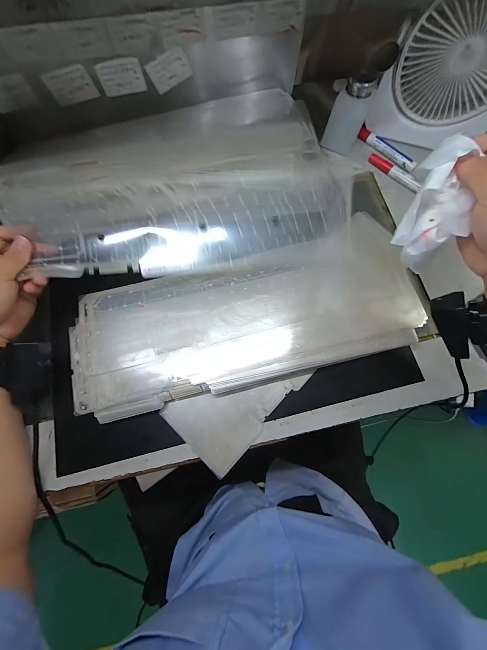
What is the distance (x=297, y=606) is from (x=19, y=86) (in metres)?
0.700

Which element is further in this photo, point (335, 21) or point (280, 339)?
point (335, 21)

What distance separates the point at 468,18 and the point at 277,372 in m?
0.509

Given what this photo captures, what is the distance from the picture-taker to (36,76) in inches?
13.25

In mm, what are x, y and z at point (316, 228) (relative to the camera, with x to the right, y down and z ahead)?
(96, -128, 332)

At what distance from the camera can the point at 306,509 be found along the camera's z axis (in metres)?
0.394

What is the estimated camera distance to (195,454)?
1.003ft

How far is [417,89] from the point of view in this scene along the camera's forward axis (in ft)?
1.288

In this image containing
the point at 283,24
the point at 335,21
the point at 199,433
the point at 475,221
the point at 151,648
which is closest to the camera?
the point at 151,648

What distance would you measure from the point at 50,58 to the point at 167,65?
0.485 feet

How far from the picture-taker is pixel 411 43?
13.79 inches

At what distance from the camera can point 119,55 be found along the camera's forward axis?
1.090 ft

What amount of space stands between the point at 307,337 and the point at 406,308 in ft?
0.466

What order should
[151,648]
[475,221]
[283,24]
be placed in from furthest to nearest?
[283,24]
[475,221]
[151,648]

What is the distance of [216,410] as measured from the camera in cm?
31.8

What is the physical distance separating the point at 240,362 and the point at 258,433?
0.092m

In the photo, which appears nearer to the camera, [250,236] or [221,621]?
[221,621]

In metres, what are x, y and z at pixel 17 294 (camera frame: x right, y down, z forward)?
(-0.265, -0.035, 0.294)

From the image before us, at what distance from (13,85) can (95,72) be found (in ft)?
0.353

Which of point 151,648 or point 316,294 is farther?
point 316,294

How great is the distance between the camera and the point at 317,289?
33.7 cm

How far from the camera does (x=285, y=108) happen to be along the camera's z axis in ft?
1.400

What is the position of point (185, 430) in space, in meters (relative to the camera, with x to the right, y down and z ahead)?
(-0.072, 0.130, 0.310)
